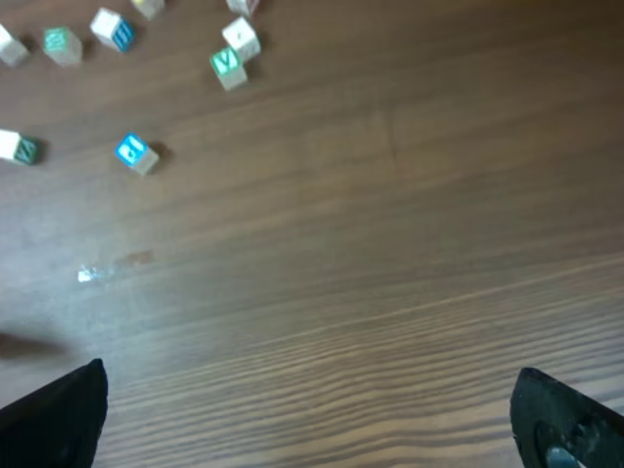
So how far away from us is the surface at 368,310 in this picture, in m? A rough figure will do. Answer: The surface at 368,310 sits about 0.44 m away.
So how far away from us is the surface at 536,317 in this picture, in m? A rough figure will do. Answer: The surface at 536,317 sits about 0.42 m away.
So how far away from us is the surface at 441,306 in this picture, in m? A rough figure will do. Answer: The surface at 441,306 sits about 0.43 m away.
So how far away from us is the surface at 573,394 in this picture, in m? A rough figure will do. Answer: The surface at 573,394 sits about 0.08 m away.
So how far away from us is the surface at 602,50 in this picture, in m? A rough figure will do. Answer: The surface at 602,50 sits about 0.46 m away.
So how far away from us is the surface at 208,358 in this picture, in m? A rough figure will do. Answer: The surface at 208,358 sits about 0.44 m away.
